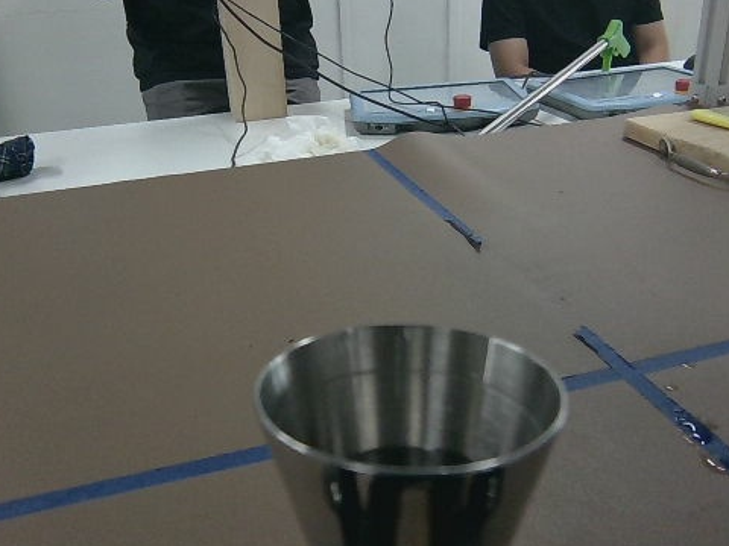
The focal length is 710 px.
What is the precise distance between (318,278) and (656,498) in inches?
9.21

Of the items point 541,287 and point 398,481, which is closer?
point 398,481

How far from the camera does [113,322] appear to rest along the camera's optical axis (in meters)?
0.398

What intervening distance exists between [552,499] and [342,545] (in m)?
0.174

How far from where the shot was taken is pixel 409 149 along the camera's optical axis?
2.213 feet

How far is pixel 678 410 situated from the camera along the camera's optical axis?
312 mm

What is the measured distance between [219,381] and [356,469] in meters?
0.247

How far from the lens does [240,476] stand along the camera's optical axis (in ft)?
0.929

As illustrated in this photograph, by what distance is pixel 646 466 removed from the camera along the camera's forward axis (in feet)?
0.920

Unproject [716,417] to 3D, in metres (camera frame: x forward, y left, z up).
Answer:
(0.305, -0.148, -0.061)

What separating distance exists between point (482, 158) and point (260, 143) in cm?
53.3

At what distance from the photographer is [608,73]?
1.292 meters

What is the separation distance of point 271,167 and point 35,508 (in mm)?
420

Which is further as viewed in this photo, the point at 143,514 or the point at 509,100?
the point at 509,100

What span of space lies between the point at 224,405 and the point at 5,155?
2.613ft

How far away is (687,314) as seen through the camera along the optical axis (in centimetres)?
38.2

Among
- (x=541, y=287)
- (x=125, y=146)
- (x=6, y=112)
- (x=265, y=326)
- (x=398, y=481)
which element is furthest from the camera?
(x=6, y=112)

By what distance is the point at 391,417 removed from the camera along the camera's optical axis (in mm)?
139

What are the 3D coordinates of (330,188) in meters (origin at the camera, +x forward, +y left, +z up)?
(0.586, 0.029, 0.070)

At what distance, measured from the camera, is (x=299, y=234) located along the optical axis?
1.647 ft

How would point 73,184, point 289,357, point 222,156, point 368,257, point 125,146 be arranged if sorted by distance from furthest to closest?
point 125,146 > point 222,156 > point 73,184 > point 368,257 > point 289,357

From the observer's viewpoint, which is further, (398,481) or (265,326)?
(265,326)

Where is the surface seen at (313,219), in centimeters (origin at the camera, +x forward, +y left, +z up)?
(52.8, 3.8, 4.1)
